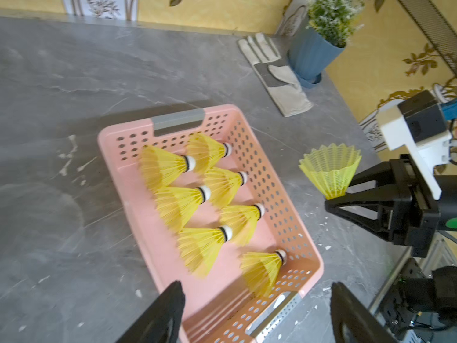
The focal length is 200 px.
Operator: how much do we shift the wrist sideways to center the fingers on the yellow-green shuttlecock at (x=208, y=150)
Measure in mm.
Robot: Roughly 74 mm left.
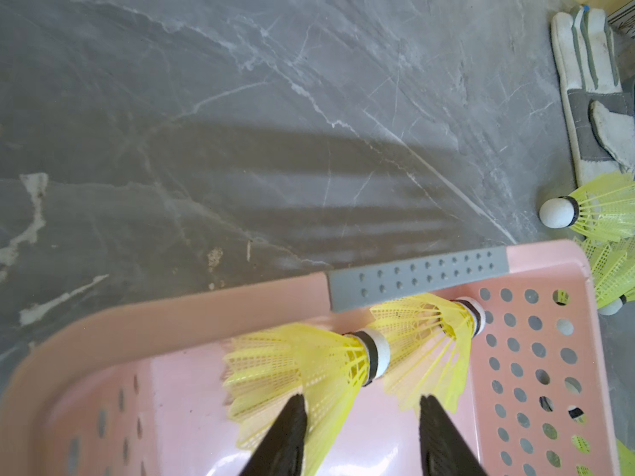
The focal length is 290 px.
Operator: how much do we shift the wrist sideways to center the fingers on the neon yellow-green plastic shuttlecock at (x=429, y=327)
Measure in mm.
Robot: Roughly 46 mm right.
